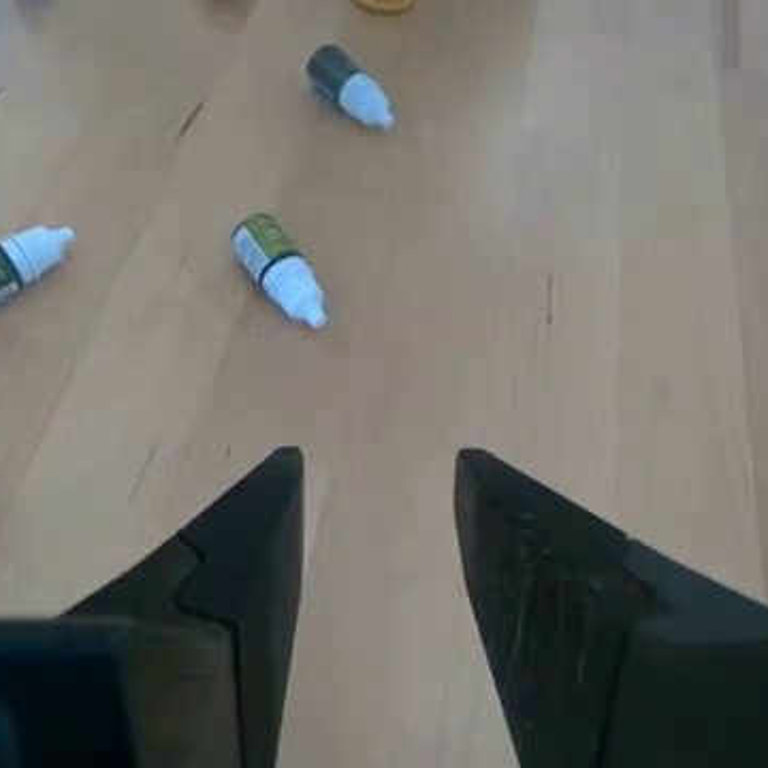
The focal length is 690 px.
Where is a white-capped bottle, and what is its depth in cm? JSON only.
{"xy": [265, 248], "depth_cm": 24.7}
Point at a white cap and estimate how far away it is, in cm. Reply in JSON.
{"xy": [39, 244], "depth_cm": 24.5}
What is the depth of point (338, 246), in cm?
27.0
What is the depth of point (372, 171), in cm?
29.2
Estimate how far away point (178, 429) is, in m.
0.227
